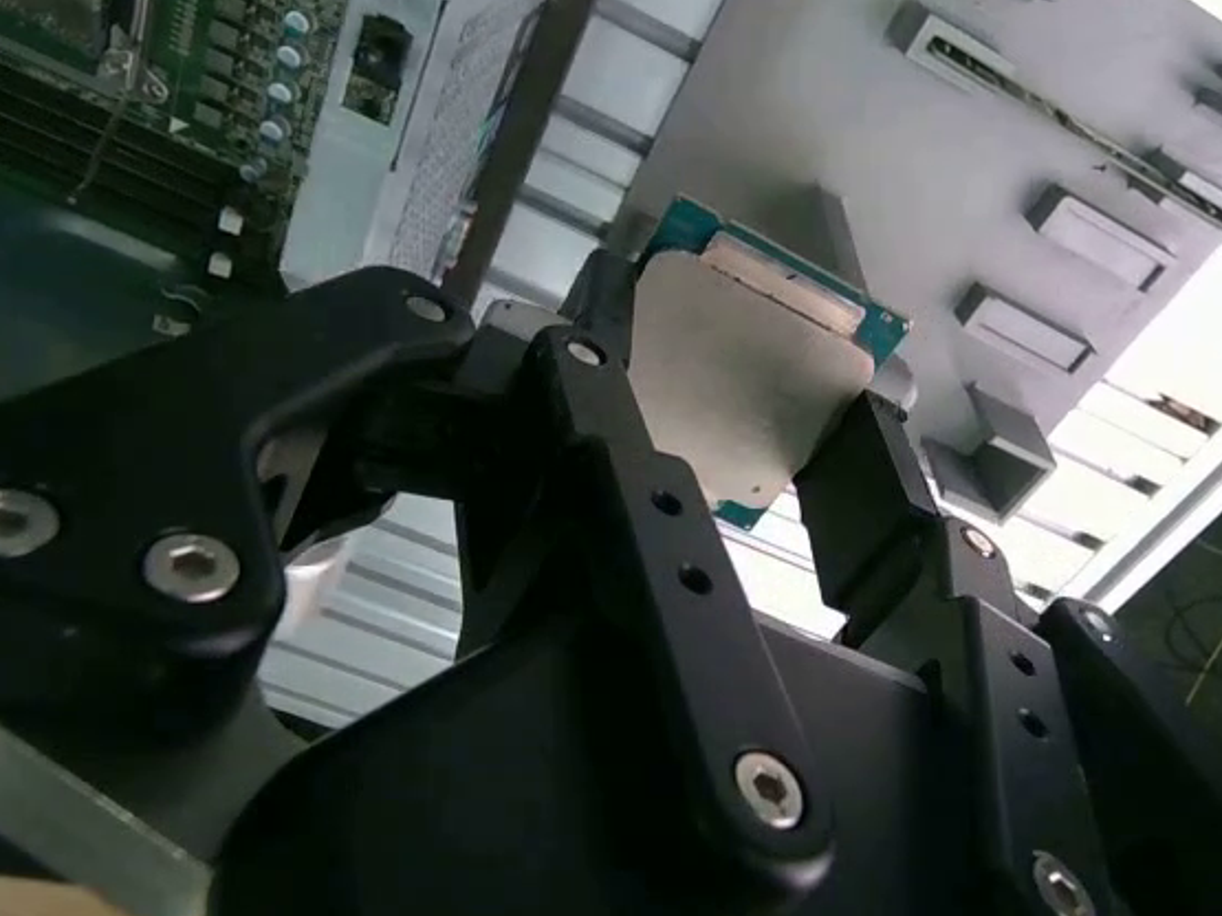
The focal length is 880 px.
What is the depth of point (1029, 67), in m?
0.313
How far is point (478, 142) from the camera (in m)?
0.292
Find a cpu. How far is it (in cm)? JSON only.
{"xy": [760, 379], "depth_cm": 15.0}
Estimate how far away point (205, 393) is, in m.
0.079
